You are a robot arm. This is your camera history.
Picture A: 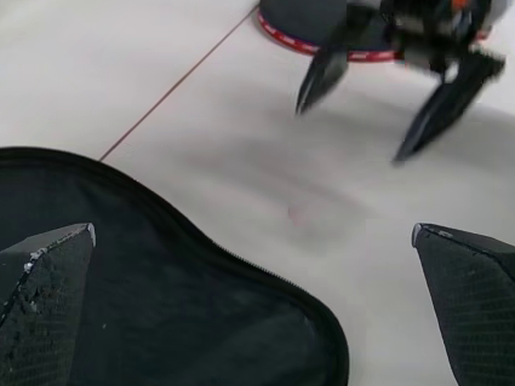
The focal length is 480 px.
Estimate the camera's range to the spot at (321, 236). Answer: The spot at (321, 236) sits about 30.8 centimeters away.
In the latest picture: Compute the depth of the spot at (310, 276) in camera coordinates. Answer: It's roughly 28.7 centimeters from the lens.
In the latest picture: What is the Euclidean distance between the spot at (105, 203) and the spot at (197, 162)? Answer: ~7.3 centimeters
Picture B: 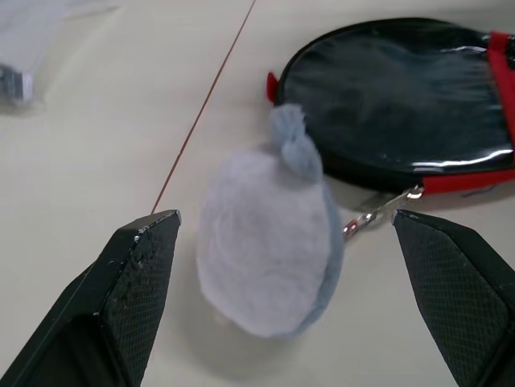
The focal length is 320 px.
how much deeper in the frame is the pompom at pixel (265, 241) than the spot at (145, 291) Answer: About 5.6 centimeters further away.
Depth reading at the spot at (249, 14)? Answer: It's roughly 35.6 centimeters from the lens.
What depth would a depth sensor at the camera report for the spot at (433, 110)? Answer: It's 22.5 centimeters away.
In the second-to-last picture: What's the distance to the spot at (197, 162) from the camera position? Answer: Approximately 33.3 centimeters.
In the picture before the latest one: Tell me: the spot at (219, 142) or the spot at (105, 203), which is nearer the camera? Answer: Closer: the spot at (105, 203)
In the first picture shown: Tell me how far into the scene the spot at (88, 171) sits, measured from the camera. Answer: Depth: 29.9 centimeters.
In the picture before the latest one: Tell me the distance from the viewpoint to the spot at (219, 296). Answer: About 26.2 centimeters.
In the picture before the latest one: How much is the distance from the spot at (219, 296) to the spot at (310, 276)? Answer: Estimated: 5.9 centimeters.
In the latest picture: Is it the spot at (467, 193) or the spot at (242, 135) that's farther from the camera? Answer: I'd go with the spot at (242, 135).
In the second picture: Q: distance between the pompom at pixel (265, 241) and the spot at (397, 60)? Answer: 22.5 centimeters
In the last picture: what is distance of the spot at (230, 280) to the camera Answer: 13.6 centimeters.
